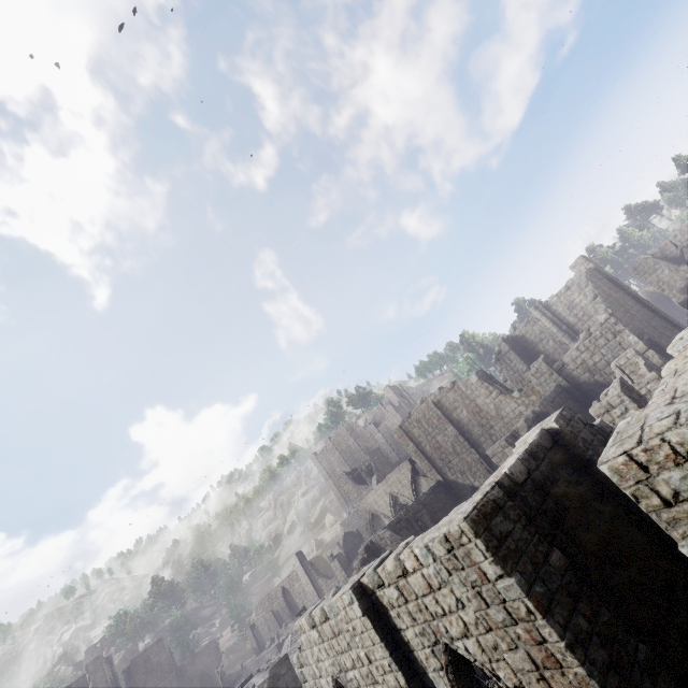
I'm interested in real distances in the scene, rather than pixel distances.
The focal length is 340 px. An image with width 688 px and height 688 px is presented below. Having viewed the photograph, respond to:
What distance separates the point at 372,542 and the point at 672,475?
2468 cm

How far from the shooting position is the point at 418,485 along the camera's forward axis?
3397 cm

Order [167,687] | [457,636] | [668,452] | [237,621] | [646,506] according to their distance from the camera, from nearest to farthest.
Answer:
[668,452]
[646,506]
[457,636]
[167,687]
[237,621]

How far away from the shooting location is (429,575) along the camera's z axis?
732 cm

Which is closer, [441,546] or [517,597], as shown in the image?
[517,597]

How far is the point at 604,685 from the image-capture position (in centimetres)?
491

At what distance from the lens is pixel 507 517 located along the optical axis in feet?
20.7

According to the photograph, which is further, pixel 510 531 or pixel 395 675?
pixel 395 675

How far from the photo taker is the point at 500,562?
5.63 metres

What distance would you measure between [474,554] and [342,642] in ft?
25.2

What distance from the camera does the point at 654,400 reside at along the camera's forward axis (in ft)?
16.1

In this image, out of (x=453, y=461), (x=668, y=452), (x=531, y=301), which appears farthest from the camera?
(x=531, y=301)

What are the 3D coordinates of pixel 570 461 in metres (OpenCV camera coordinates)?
(5.67, 2.95, 8.62)

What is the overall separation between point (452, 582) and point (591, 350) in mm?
20067

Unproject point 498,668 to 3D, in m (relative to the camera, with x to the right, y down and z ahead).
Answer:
(2.93, 6.15, 6.53)

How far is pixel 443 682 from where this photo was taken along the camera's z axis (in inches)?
304

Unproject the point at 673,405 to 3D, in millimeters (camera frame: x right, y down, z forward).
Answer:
(3861, 724, 4031)

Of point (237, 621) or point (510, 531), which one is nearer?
point (510, 531)

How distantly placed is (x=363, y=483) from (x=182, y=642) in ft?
139

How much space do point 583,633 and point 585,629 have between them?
0.10m

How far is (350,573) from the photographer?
3956 centimetres

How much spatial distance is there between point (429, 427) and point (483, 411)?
570cm

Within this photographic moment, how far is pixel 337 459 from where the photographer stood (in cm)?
6419
